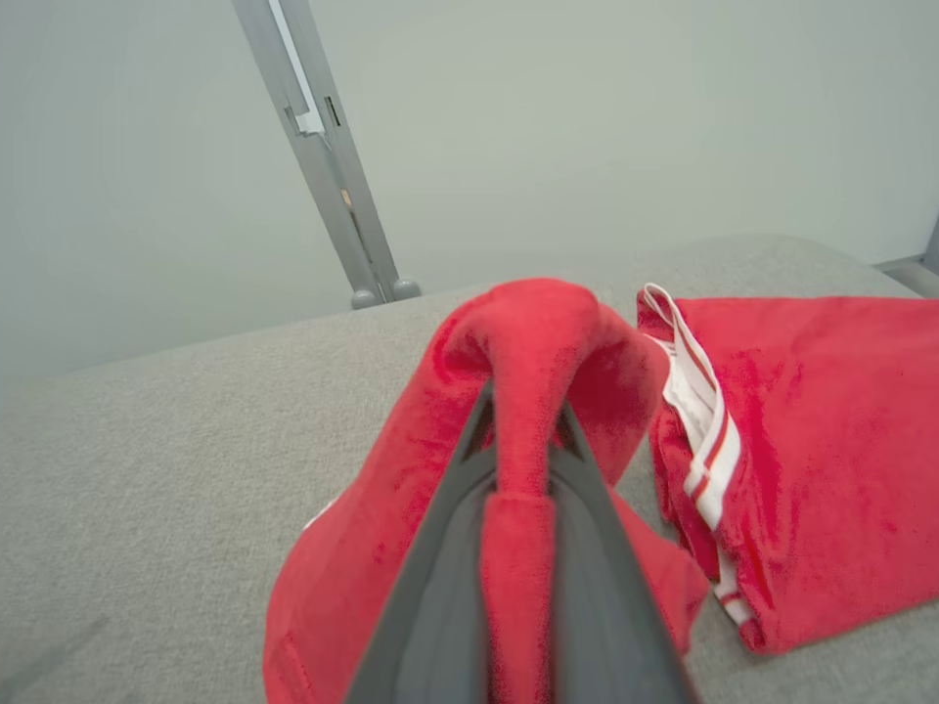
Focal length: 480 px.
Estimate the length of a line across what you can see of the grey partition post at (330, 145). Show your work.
True size ≈ 7.7 cm
Edges: (297, 158), (352, 137)
Size in pixels = √((352 - 297)² + (158 - 137)²) = 59 px
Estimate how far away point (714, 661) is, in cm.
17.8
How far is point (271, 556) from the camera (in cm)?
23.5
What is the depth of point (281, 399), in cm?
33.5
